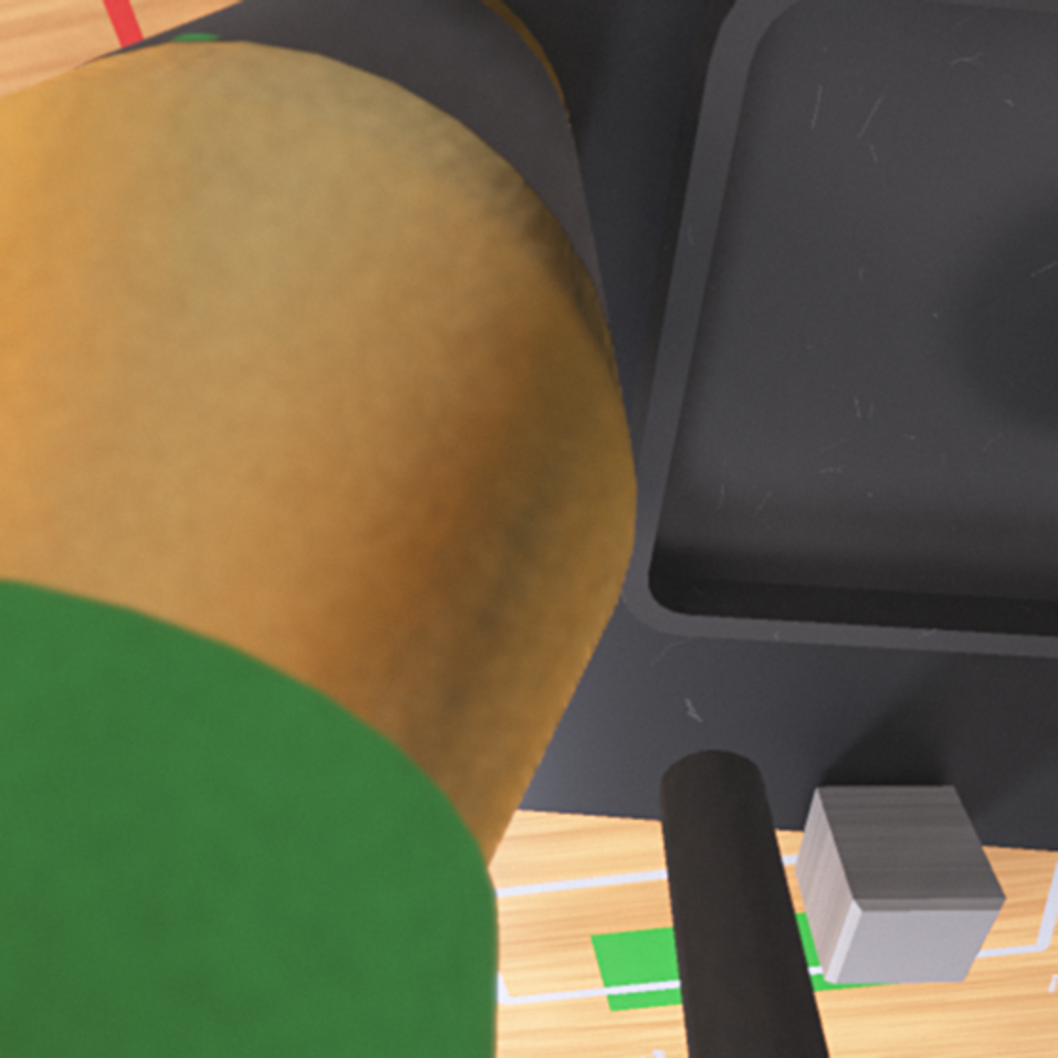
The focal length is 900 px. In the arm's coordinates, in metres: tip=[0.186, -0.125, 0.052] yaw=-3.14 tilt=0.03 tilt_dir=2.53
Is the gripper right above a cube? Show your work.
Cube: pixel (894, 885)
Where the gripper would land: (543, 563)
Gap right in the image: about 0.065 m
Gap up in the image: about -0.058 m
Image right, in the arm's axes = (cos(yaw), sin(yaw)) = (cos(-3.14), sin(-3.14)) = (-1.000, -0.002)
Image up, in the arm's axes = (-sin(yaw), cos(yaw)) = (0.002, -1.000)
Move = gap right * image right + gap up * image up = 0.065 * (-1.000, -0.002) + (-0.058) * (0.002, -1.000) = (-0.065, 0.058) m
New position = tip + move = (0.186, -0.125) + (-0.065, 0.058) = (0.121, -0.067) m
Length of the move = sqrt((-0.065)^2 + 0.058^2) = 0.087 m
Lined up (within 0.02 m)? 0.087 >= 0.02, so no
